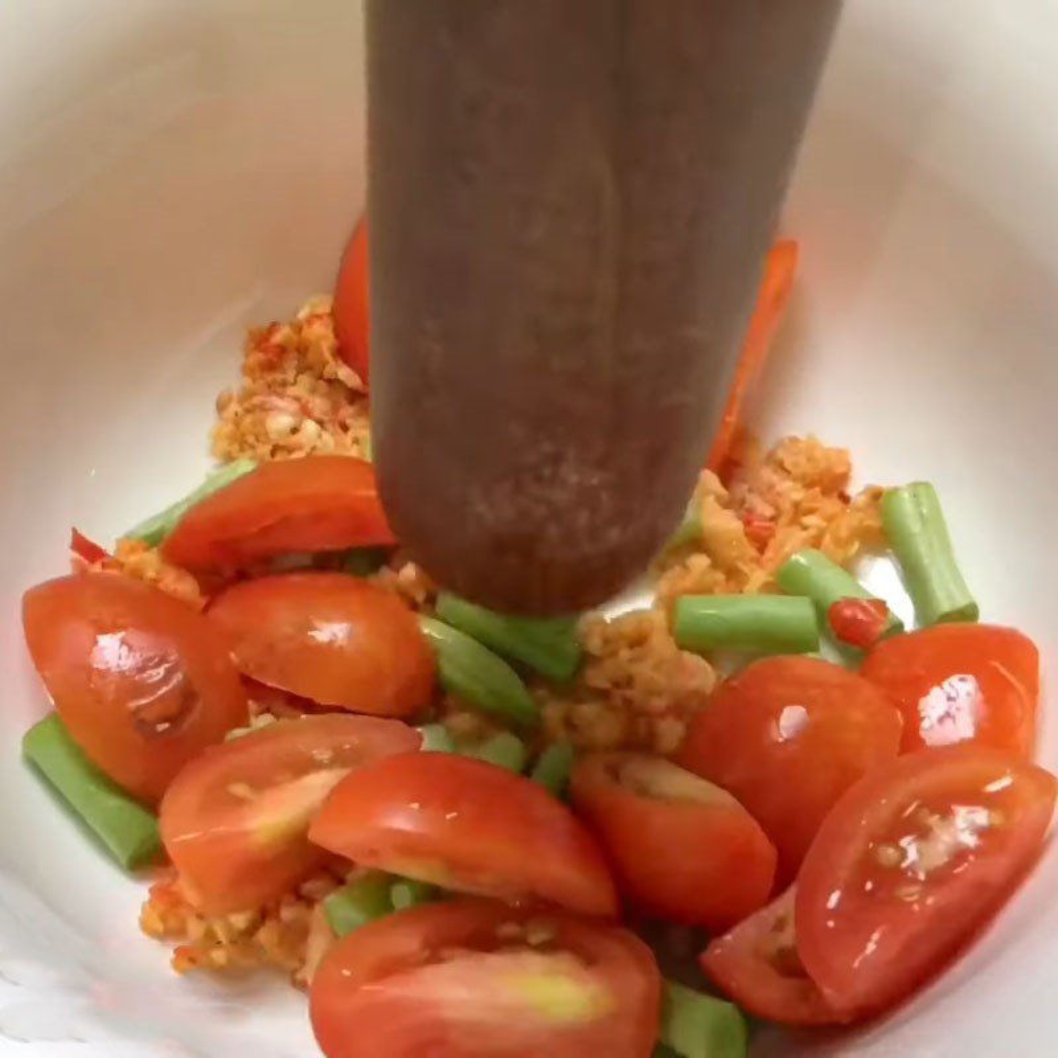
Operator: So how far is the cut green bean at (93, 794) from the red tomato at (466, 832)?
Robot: Around 7.3 cm.
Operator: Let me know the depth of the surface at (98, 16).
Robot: 40.7 cm or so.
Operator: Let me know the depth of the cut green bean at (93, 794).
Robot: It's about 39.3 cm away.
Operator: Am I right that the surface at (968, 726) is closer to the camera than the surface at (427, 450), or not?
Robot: No
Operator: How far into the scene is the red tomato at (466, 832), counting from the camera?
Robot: Maybe 35.7 cm.
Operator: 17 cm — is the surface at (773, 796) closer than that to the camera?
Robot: No
